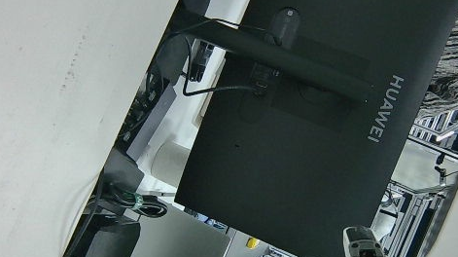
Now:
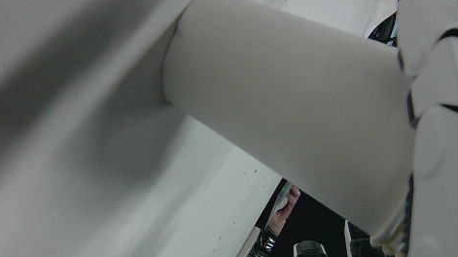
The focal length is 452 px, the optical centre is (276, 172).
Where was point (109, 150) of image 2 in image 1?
out of view
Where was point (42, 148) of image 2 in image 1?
out of view
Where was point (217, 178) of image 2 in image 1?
out of view
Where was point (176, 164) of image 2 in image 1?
out of view
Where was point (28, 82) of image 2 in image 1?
out of view
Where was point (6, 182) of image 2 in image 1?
out of view
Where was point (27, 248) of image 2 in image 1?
out of view
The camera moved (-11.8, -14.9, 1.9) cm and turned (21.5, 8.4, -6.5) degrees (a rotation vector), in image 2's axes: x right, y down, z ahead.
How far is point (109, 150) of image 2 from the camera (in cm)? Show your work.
In image 1: out of view, so can't triangulate
Depth ≈ 17.1 cm
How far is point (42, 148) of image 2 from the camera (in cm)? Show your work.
In image 1: out of view, so can't triangulate
Depth ≈ 13.6 cm
